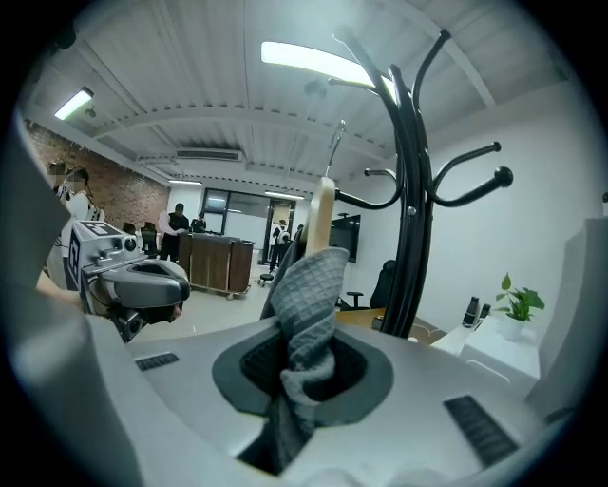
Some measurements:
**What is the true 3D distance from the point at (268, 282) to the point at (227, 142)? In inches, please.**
126.4 in

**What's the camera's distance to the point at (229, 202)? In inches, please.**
167.8 in

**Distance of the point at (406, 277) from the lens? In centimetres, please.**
16.7 cm

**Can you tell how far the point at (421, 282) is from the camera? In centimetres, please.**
16.1 cm

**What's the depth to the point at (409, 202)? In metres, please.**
0.167 m

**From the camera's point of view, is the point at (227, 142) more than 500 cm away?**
No

